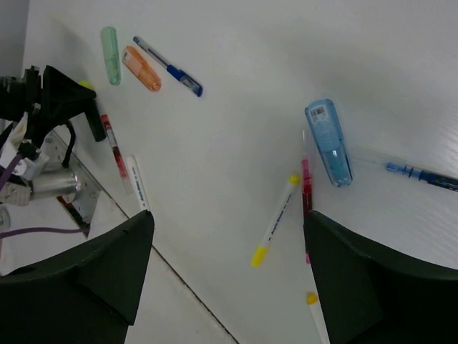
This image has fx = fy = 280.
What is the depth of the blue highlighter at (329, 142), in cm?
26.4
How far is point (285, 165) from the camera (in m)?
0.304
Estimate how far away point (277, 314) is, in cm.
33.6
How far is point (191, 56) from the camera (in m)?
0.353
